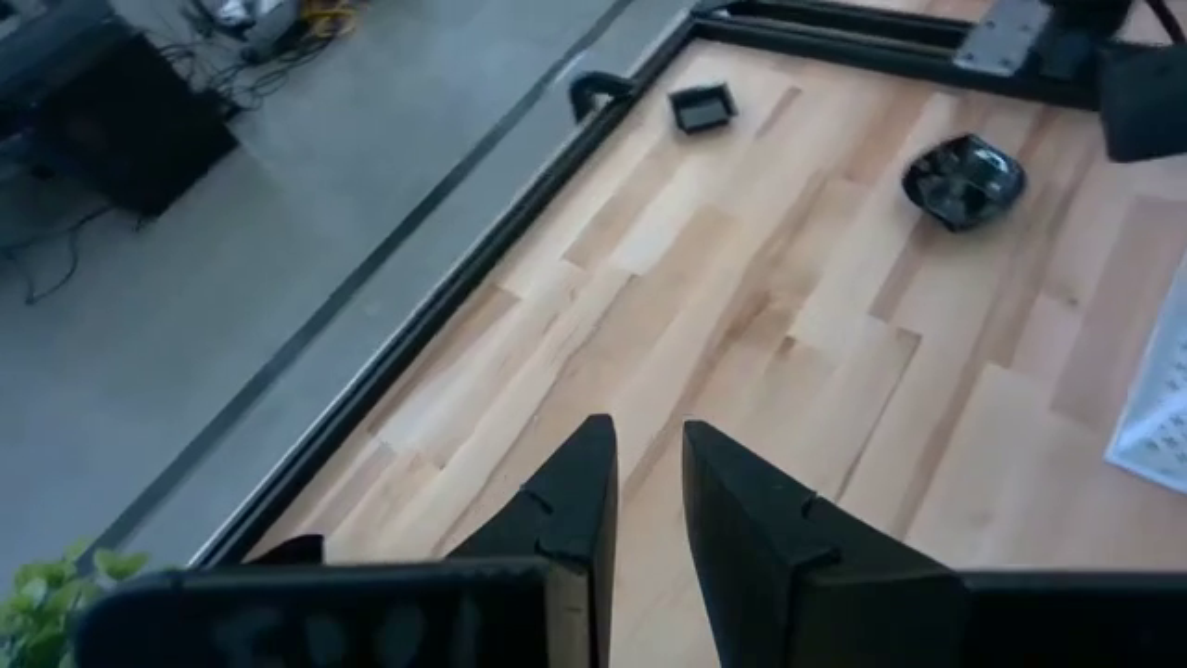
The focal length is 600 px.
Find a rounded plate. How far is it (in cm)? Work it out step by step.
Position in the image: (965, 180)
Edges: (926, 153), (1003, 211)
Size in pixels = √((1003 − 926)² + (211 − 153)²) = 96 px
Real size ≈ 7.8 cm
Distance from the camera = focal length × real size / size in pixels = 600 × 7.8 / 96 = 48.8 cm
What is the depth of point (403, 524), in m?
0.46
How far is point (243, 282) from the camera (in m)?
2.00
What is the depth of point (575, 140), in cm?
63.5
